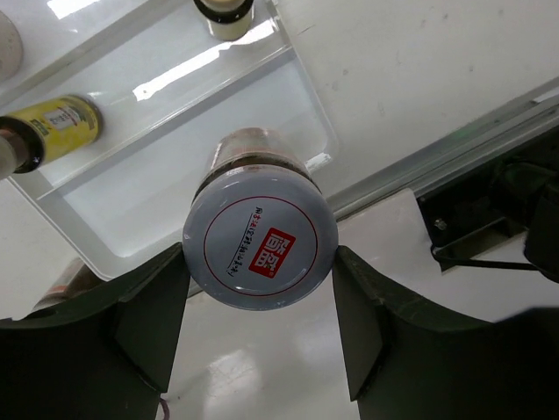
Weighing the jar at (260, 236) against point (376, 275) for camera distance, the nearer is point (376, 275).
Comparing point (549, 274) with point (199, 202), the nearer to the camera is point (199, 202).
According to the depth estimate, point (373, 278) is 10.2 centimeters from the camera.
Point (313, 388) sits 48.4 centimeters from the camera.
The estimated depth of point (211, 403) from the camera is 47.6 centimeters.
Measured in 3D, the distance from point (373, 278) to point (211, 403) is 46.7 centimeters.
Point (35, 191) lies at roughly 30.8 centimeters from the camera.
